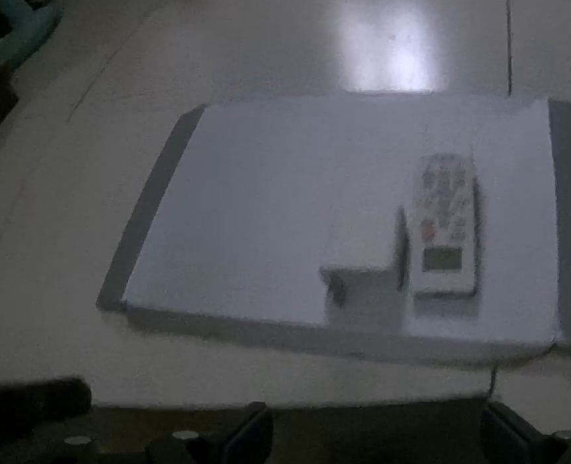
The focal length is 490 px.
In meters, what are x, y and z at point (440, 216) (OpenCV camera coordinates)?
(0.117, -0.013, 0.365)

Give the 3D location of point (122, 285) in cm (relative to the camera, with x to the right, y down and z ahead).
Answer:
(-15.8, 4.7, 46.0)

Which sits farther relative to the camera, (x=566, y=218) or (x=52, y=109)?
(x=52, y=109)

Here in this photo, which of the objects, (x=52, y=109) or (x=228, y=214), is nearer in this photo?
(x=228, y=214)

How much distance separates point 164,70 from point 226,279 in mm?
395

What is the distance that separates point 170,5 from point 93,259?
53.0 cm

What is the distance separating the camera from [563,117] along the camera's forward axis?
403 millimetres

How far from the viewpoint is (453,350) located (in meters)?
0.325

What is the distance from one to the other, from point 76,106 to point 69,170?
15.7 centimetres

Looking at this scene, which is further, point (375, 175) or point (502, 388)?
point (375, 175)

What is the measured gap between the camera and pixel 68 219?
563 millimetres

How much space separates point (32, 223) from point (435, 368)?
0.522 m

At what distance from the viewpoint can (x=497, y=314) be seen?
1.064 ft

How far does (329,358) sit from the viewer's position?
0.358 meters

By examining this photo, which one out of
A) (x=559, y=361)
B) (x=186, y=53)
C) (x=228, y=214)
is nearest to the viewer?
(x=559, y=361)

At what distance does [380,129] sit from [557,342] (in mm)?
255

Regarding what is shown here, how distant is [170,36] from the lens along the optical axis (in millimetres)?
734

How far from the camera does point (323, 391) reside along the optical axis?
34.7cm

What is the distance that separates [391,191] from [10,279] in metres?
0.463

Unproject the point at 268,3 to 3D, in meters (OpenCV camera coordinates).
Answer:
(-0.036, -0.343, 0.692)

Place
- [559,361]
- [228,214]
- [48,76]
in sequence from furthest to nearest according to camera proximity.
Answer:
[48,76] > [228,214] > [559,361]

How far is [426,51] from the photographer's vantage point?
0.518 m

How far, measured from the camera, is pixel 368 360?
347mm
